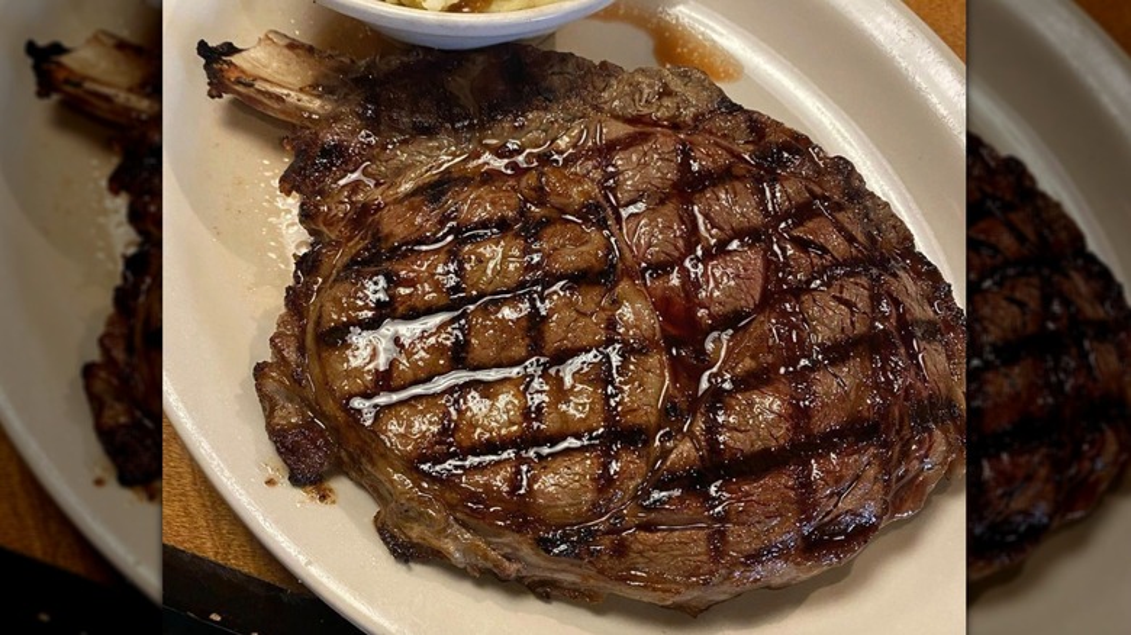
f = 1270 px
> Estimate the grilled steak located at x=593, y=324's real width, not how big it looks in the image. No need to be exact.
17 centimeters
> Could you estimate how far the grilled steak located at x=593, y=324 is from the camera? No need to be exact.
39 centimeters
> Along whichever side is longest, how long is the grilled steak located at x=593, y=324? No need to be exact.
26 centimeters
